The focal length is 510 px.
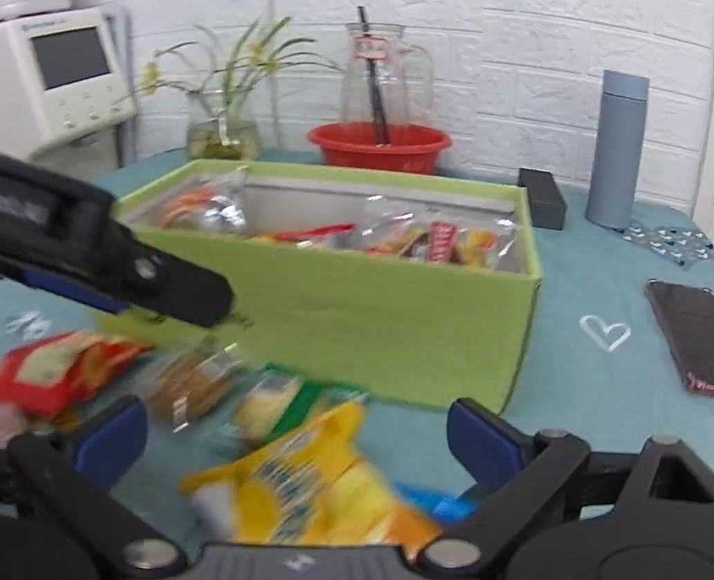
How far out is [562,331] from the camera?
14.38 inches

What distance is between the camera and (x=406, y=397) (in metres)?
0.29

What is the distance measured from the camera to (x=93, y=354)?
0.27m

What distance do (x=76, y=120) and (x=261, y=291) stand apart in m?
0.64

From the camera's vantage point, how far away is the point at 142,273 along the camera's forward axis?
13.5 centimetres

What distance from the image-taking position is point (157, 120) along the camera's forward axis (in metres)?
0.85

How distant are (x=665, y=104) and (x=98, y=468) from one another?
0.76 meters

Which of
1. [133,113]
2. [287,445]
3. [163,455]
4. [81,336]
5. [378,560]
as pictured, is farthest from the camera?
[133,113]

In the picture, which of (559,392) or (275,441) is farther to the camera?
(559,392)

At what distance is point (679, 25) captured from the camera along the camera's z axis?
0.54m

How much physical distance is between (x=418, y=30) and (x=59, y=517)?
73.5cm

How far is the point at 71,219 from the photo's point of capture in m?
0.10

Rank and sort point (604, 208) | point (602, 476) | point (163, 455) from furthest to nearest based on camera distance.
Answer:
point (604, 208), point (163, 455), point (602, 476)

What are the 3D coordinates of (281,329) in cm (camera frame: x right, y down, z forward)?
(-4.2, 2.3, 29.0)

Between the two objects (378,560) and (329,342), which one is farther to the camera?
(329,342)

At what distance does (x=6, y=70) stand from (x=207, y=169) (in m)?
0.51

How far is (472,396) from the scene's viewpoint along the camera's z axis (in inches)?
10.92

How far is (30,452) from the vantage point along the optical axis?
0.232ft

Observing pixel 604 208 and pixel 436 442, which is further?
pixel 604 208

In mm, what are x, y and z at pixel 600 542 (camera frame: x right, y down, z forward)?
(32, 33, 56)

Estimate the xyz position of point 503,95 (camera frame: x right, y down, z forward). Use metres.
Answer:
(0.210, -0.269, 0.670)

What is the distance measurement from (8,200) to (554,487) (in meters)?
0.12

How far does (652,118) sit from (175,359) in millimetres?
678
